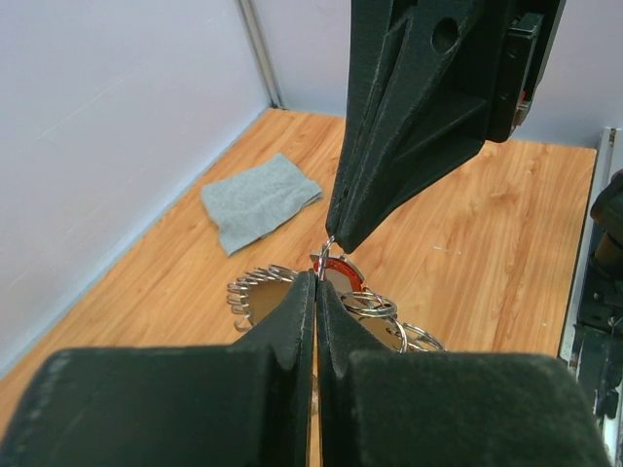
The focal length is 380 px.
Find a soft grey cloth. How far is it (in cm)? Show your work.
Position in the image: (249, 203)
Edge pixels: (215, 221), (302, 173)
Apparent span = √((302 − 215)² + (221 − 173)²) = 99 px
Real span ≈ 18.8 cm
Depth = focal length × real span / apparent span = 380 × 18.8 / 99 = 72.2 cm
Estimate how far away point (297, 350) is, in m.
0.077
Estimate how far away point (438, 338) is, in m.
0.487
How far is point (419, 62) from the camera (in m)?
0.121
